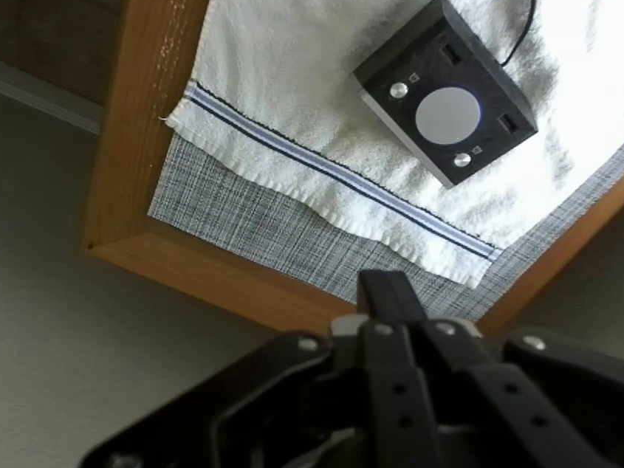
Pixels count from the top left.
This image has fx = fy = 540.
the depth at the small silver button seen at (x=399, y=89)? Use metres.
0.340 metres

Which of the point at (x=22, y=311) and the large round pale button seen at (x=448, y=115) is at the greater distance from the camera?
the point at (x=22, y=311)

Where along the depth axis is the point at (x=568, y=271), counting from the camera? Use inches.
20.2 inches

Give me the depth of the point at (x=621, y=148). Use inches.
16.6 inches

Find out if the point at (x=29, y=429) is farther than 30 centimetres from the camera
yes

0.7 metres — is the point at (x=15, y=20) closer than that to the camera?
no

